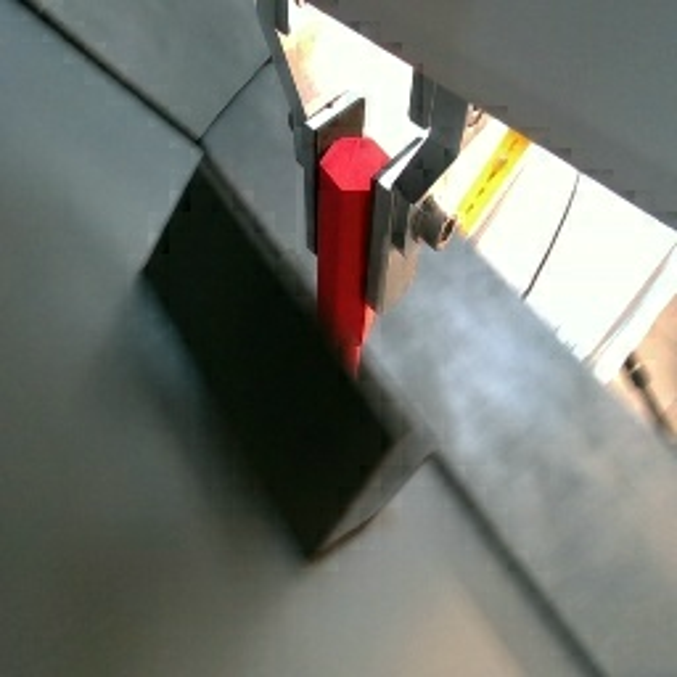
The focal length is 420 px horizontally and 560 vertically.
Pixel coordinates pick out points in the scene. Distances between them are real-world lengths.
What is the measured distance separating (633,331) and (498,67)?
0.503 m

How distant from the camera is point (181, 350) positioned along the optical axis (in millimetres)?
163

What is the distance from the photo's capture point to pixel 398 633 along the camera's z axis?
5.73 inches

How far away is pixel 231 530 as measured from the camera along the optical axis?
0.389 ft

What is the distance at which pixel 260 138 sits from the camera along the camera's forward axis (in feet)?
1.678

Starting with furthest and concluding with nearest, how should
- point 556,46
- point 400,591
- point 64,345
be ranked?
point 400,591, point 64,345, point 556,46

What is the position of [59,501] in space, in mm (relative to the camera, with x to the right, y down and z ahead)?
(-57, 25, 86)

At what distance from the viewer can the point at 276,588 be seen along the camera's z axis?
117mm

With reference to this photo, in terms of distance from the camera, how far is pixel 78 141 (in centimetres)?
22.7

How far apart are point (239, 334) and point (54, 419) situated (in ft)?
0.220

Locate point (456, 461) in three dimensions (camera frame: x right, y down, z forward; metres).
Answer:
(0.105, 0.075, 0.345)

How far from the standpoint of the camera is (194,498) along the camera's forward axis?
11.6 centimetres

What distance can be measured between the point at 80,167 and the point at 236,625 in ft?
0.620

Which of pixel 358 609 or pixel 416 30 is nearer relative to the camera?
pixel 416 30

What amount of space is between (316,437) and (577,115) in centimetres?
9.9

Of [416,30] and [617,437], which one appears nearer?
[416,30]

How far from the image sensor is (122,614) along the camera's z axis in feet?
0.265

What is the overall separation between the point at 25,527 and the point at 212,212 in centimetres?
11.0

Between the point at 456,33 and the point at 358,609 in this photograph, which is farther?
the point at 358,609

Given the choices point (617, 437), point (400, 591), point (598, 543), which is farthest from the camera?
point (617, 437)

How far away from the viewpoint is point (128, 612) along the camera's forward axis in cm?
8.2

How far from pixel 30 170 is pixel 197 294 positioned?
0.260 ft

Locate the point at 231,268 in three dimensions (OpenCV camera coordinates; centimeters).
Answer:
(-3.8, -2.1, 16.0)
